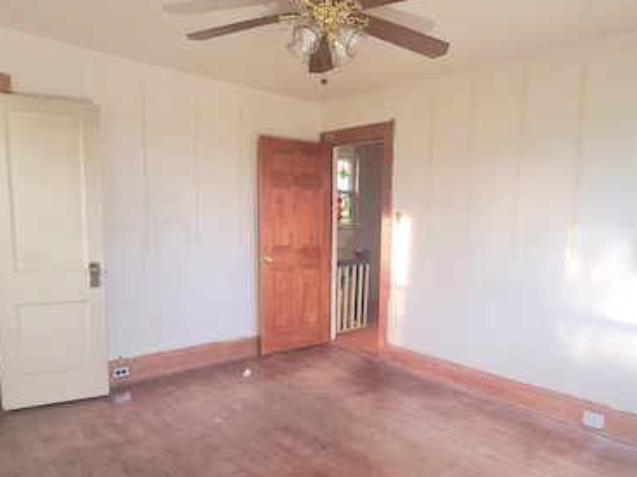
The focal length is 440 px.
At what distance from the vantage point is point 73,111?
3256 mm

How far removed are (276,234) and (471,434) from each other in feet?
8.20

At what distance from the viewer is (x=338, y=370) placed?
13.2 ft

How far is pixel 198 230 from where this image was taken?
162 inches

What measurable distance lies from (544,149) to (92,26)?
315 cm

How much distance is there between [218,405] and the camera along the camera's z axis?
3353 millimetres

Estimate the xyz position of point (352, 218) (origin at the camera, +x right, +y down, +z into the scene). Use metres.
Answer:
(0.54, -0.31, 6.62)

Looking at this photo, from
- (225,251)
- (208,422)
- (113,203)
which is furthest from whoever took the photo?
(225,251)

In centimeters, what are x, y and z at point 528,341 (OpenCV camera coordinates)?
(156, 76, 316)

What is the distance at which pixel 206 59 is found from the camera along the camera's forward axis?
137 inches

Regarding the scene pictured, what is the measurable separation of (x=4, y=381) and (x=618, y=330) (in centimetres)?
410

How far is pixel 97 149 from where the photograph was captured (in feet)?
10.9

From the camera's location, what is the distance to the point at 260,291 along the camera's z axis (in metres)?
4.40

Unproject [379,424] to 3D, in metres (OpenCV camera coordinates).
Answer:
(0.43, 1.26, 3.02)

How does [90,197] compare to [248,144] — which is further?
[248,144]

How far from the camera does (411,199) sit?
3.92m

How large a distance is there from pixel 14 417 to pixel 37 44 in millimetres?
2559

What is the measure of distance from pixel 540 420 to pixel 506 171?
180 cm

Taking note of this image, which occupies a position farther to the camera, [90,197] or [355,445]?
[90,197]

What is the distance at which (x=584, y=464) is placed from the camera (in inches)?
97.1

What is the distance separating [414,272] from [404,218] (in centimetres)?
50

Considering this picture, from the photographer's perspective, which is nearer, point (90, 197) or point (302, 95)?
point (90, 197)

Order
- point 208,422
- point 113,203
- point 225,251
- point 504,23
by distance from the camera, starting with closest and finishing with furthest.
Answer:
1. point 504,23
2. point 208,422
3. point 113,203
4. point 225,251
